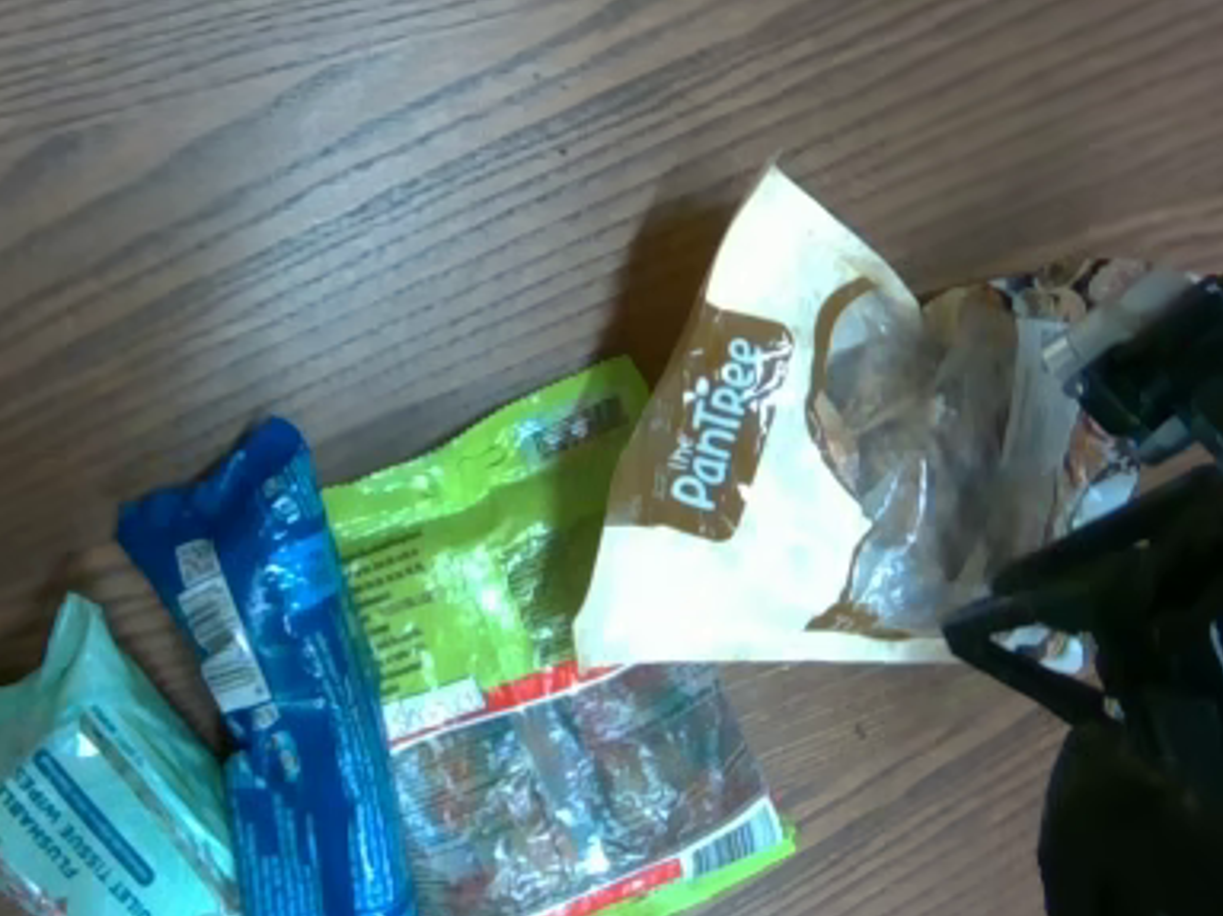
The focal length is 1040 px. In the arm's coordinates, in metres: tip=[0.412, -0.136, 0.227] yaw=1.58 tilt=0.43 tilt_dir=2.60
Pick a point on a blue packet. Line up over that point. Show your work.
Blue packet: pixel (225, 537)
Going straight down, the gripper lands at: (306, 467)
Offset right in the image ≈ -0.023 m
Offset up in the image ≈ -0.018 m
Image right, in the arm's axes = (cos(yaw), sin(yaw)) = (cos(1.58), sin(1.58)) = (-0.009, 1.000)
Image up, in the arm's axes = (-sin(yaw), cos(yaw)) = (-1.000, -0.009)
Move = offset right × image right + offset up × image up = -0.023 × (-0.009, 1.000) + (-0.018) × (-1.000, -0.009) = (0.018, -0.023) m
New position = tip + move = (0.412, -0.136) + (0.018, -0.023) = (0.430, -0.159) m
Distance to move = √(0.018² + (-0.023)²) = 0.029 m
Lined up before moving (within 0.02 m)? 0.029 ≥ 0.02, so no
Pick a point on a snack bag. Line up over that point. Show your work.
Snack bag: pixel (87, 828)
Going straight down, the gripper lands at: (306, 467)
Offset right in the image ≈ -0.060 m
Offset up in the image ≈ -0.096 m
Image right, in the arm's axes = (cos(yaw), sin(yaw)) = (cos(1.58), sin(1.58)) = (-0.009, 1.000)
Image up, in the arm's axes = (-sin(yaw), cos(yaw)) = (-1.000, -0.009)
Move = offset right × image right + offset up × image up = -0.060 × (-0.009, 1.000) + (-0.096) × (-1.000, -0.009) = (0.097, -0.059) m
New position = tip + move = (0.412, -0.136) + (0.097, -0.059) = (0.509, -0.195) m
Distance to move = √(0.097² + (-0.059)²) = 0.114 m
Lined up before moving (within 0.02 m)? 0.114 ≥ 0.02, so no
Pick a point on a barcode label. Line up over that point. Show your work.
Barcode label: pixel (748, 837)
Going straight down, the gripper lands at: (306, 467)
Offset right in the image ≈ 0.143 m
Offset up in the image ≈ -0.126 m
Image right, in the arm's axes = (cos(yaw), sin(yaw)) = (cos(1.58), sin(1.58)) = (-0.009, 1.000)
Image up, in the arm's axes = (-sin(yaw), cos(yaw)) = (-1.000, -0.009)
Move = offset right × image right + offset up × image up = 0.143 × (-0.009, 1.000) + (-0.126) × (-1.000, -0.009) = (0.125, 0.144) m
New position = tip + move = (0.412, -0.136) + (0.125, 0.144) = (0.537, 0.008) m
Distance to move = √(0.125² + 0.144²) = 0.191 m
Lined up before moving (within 0.02 m)? 0.191 ≥ 0.02, so no
